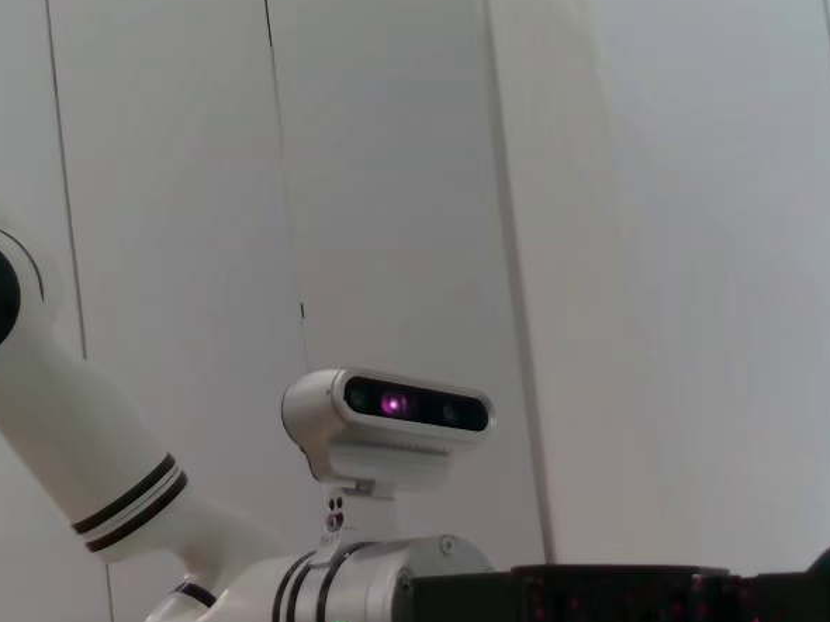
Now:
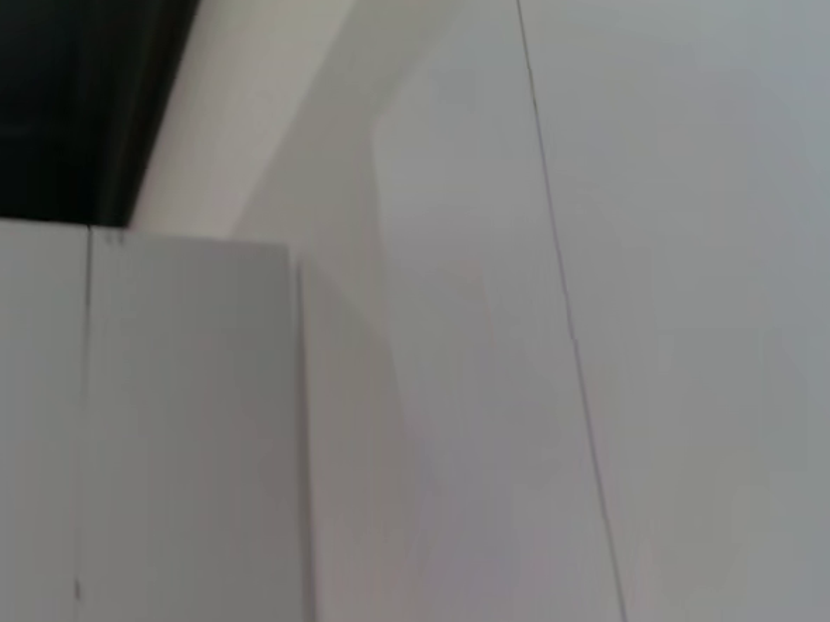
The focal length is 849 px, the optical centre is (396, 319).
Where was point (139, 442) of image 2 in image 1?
[340, 167]
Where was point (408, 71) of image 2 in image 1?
out of view
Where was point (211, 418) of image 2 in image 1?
[405, 137]
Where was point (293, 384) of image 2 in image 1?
[485, 92]
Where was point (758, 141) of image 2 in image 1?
out of view
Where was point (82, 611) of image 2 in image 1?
[312, 325]
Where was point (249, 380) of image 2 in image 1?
[439, 93]
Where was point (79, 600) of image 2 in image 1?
[308, 316]
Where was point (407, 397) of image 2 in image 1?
[612, 85]
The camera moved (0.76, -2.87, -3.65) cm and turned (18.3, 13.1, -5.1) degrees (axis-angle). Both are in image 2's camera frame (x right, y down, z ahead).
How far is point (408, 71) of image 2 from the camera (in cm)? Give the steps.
Same point in image 1: out of view, so can't triangulate
Estimated depth ~ 114.9 cm
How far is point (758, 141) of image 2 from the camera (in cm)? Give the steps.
Same point in image 1: out of view, so can't triangulate
Estimated depth ~ 61.0 cm
